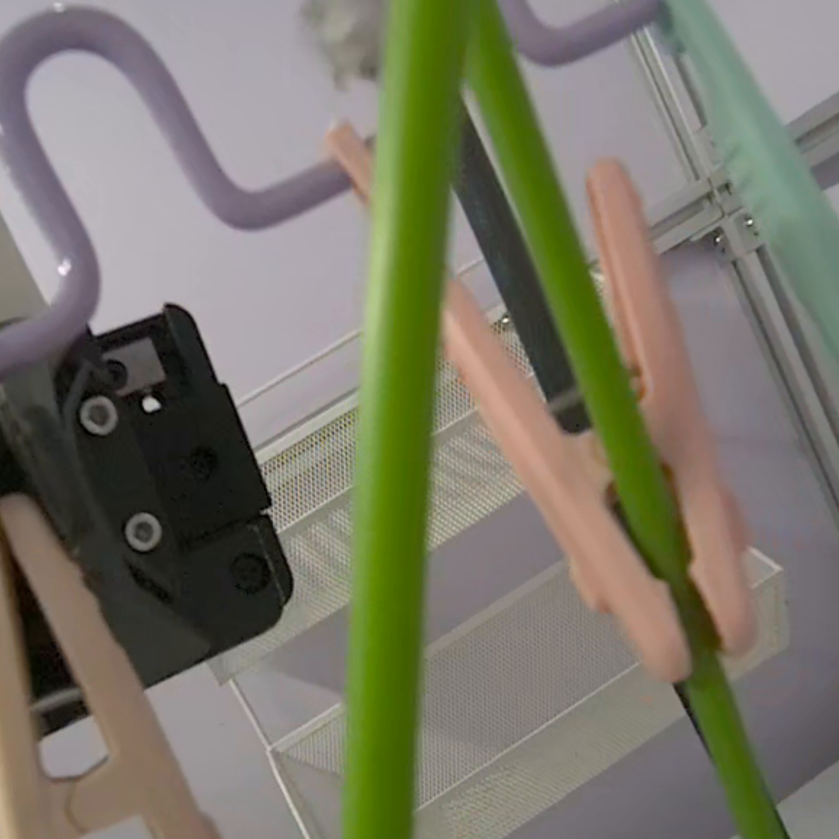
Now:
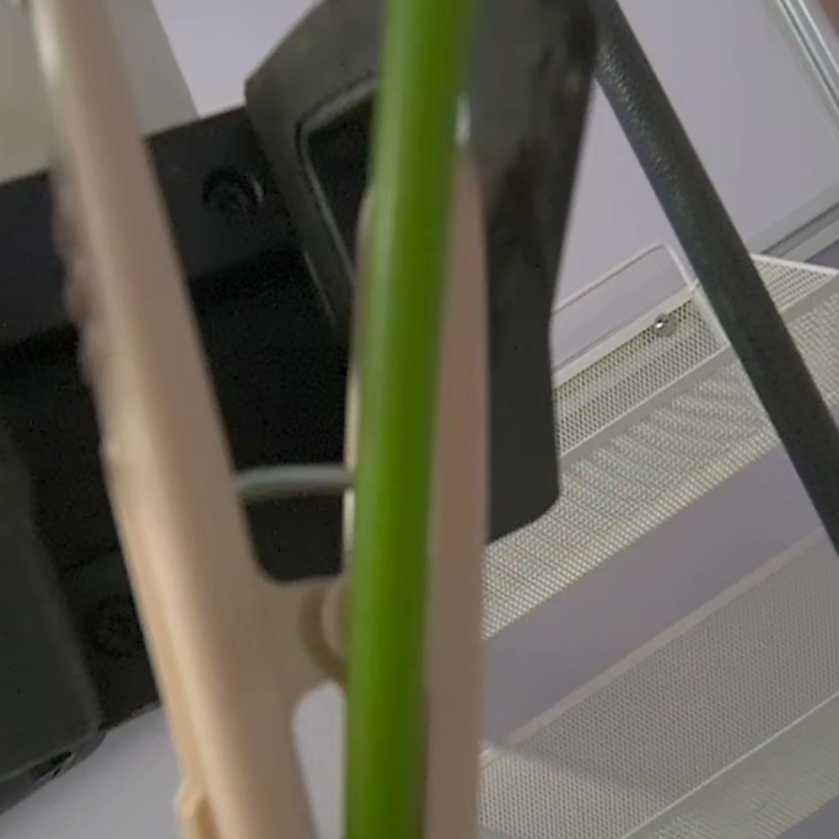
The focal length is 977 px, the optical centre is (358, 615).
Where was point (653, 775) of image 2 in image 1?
[484, 728]
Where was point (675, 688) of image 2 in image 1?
[506, 651]
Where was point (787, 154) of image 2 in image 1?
[626, 164]
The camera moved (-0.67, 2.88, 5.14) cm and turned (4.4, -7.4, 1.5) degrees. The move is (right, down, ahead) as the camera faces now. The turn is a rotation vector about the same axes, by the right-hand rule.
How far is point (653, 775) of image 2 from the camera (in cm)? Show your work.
Same point in image 1: (484, 728)
Lens distortion: small, but non-square pixels can throw off triangulation
Estimated depth ≈ 61.2 cm
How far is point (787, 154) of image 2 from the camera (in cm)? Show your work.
Same point in image 1: (626, 164)
Lens distortion: small, but non-square pixels can throw off triangulation
Estimated depth ≈ 65.1 cm
